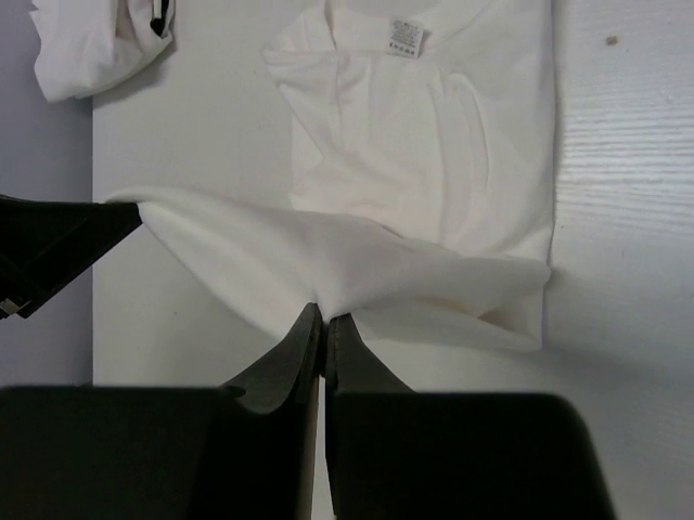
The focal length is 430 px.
Question: Could you estimate how far the surface at (71, 207) is from the camera? (in centimetres) Format: JSON
Answer: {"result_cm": 27.3}

Question: What's the depth of the surface at (226, 368) in this frame? (in centimetres) Format: JSON
Answer: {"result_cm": 49.8}

Question: The surface at (581, 22) or the surface at (378, 193), farther from camera? Format: JSON
Answer: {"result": "surface at (378, 193)"}

Question: Estimate the true distance between the surface at (176, 152) and the surface at (156, 249). (in centimetres) Format: JSON
Answer: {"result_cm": 13.6}

Question: What's the camera's distance to the surface at (165, 286)? (in centimetres) Format: JSON
Answer: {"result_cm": 56.8}

Question: Length of the straight line joining the surface at (581, 22) and the surface at (378, 193)? (in centimetres) Format: JSON
Answer: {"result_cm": 17.8}

